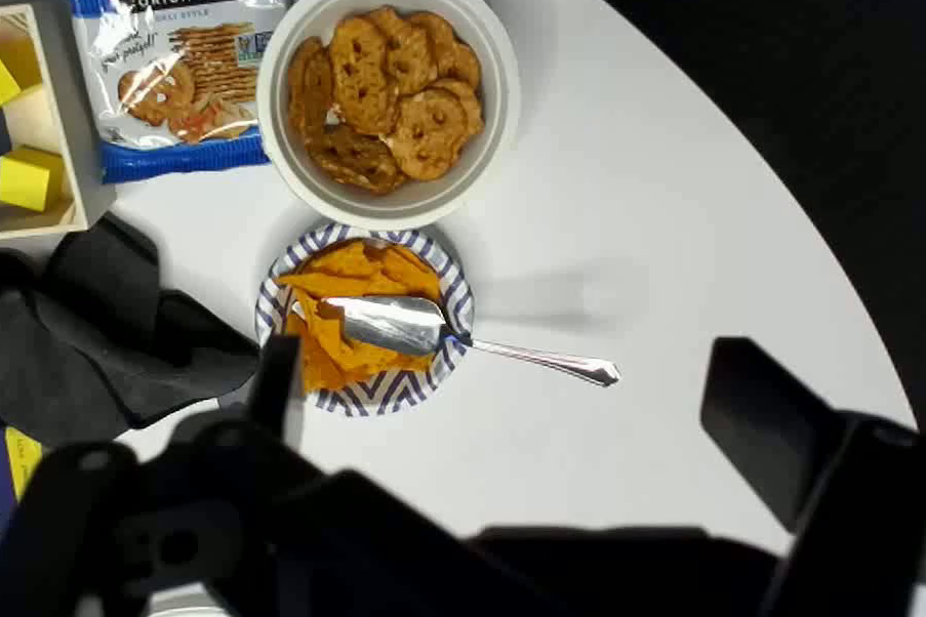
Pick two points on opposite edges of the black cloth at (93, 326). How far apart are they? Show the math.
True span ≈ 14.0 cm
Edges: (61, 244), (134, 427)
Span in pixels = √((134 - 61)² + (427 - 244)²) = 197 px
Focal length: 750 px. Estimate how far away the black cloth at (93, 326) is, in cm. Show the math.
Distance from the camera = focal length · true span / span in pixels = 750 · 14.0 / 197 = 53.3 cm
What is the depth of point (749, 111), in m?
1.11
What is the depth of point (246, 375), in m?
0.54
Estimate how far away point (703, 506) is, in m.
0.63
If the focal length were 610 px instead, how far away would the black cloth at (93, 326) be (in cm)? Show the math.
Distance from the camera = focal length · true span / span in pixels = 610 · 14.0 / 197 = 43.4 cm
